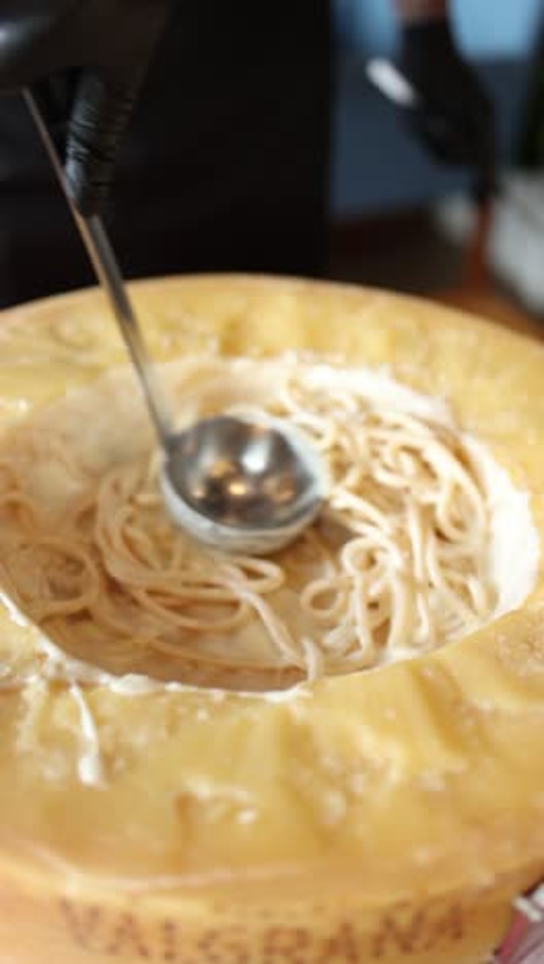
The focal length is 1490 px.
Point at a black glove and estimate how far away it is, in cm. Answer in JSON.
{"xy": [448, 99], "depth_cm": 118.2}
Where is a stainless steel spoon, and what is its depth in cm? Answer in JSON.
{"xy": [219, 450], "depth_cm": 89.1}
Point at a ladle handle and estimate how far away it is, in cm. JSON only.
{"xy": [112, 287], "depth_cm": 85.5}
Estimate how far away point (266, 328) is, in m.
0.962
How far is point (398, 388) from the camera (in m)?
0.926
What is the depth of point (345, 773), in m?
0.699
